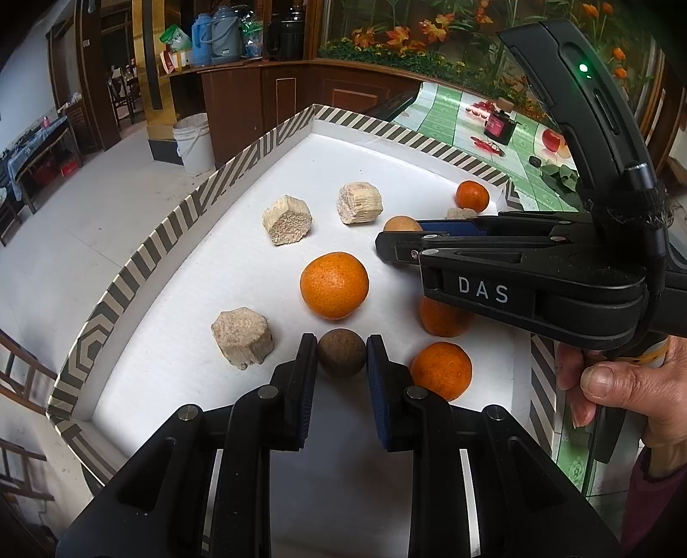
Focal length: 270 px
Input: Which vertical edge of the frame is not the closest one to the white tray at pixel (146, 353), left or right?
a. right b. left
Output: a
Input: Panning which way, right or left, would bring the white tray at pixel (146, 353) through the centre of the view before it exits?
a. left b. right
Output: a
